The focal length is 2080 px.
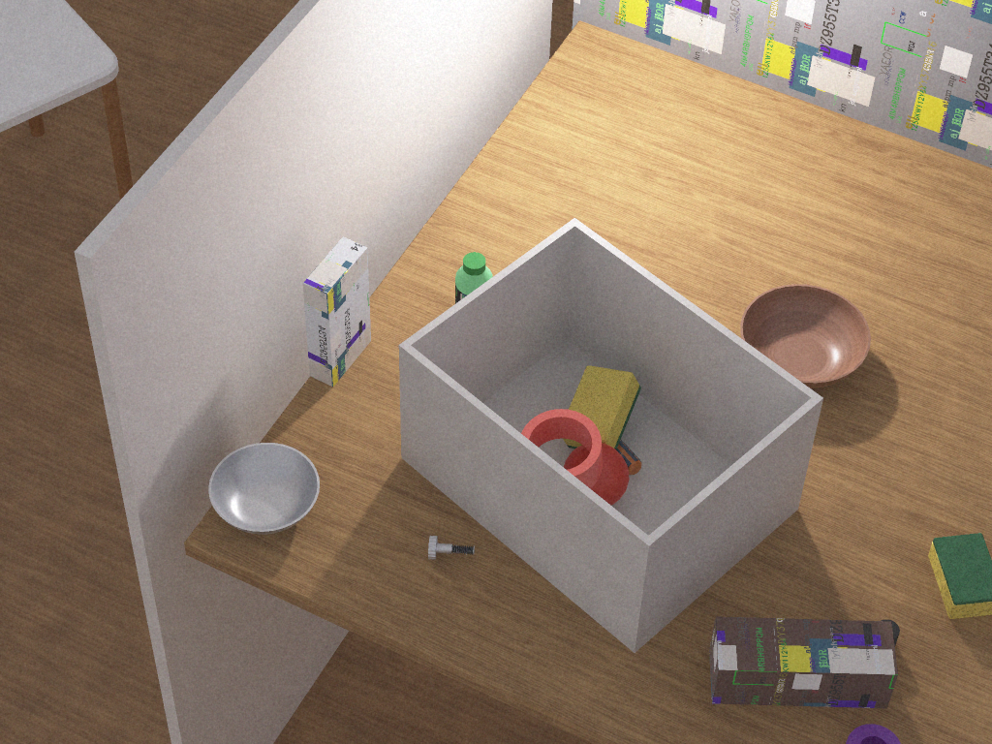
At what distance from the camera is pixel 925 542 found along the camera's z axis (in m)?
2.559

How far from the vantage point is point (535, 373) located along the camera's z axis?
8.902 ft

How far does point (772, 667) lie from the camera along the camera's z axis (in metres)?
2.352

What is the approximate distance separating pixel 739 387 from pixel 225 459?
0.636 m

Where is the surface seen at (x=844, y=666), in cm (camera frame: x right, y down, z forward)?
(39.4, 33.3, 235.4)

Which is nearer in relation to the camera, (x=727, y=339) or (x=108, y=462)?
(x=727, y=339)

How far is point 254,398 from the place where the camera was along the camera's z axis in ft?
8.896

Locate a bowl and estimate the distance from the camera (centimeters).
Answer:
(808, 332), 276.5 centimeters

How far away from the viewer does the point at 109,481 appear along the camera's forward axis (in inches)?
143.29

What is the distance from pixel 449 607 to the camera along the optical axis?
248.3 centimetres

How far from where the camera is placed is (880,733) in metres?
2.365

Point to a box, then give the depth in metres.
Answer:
(337, 311), 2.605 metres

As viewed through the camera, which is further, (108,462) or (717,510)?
(108,462)

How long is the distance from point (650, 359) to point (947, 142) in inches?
25.81

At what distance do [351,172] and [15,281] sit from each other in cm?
141.2

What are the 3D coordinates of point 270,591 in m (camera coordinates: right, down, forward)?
(-0.272, 0.265, 2.518)

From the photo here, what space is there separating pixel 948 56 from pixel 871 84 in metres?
0.137

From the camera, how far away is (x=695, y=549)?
2.395m
